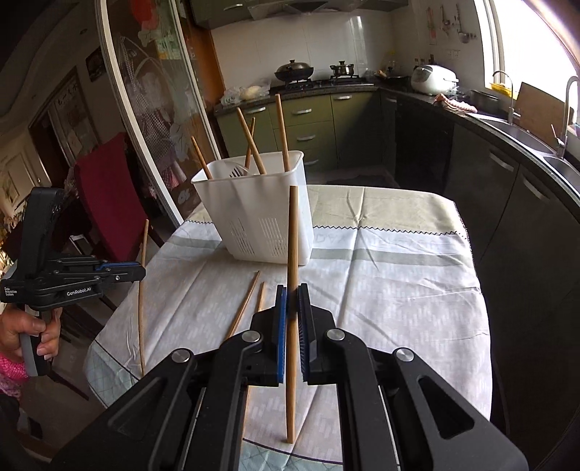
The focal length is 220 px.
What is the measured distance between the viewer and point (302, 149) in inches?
65.98

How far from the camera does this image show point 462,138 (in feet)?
2.122

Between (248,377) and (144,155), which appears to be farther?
(144,155)

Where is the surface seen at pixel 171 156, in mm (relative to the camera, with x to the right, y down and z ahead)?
(-556, -396, 911)

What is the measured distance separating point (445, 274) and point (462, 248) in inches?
2.79

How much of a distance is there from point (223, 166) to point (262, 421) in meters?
0.332

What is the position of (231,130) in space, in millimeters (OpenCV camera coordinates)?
(-427, -828, 1519)

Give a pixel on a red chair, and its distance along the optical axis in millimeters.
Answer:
(109, 196), 797 millimeters

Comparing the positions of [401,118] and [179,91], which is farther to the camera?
[401,118]

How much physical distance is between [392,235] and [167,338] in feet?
1.278

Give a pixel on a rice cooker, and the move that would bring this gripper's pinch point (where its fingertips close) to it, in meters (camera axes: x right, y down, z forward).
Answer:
[433, 78], offset (0.870, -0.999, 0.724)

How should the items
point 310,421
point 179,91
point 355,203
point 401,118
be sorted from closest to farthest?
1. point 310,421
2. point 355,203
3. point 179,91
4. point 401,118

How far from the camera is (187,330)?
0.282m

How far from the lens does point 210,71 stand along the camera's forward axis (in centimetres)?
143.2

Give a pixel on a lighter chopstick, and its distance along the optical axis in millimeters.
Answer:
(293, 236), 131 millimeters

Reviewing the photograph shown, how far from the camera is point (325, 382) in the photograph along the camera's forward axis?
0.068 m

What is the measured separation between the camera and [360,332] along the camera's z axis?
239 millimetres

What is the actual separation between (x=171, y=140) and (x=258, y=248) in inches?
36.67

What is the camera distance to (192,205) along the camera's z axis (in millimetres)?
1093

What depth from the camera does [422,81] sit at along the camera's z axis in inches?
36.20
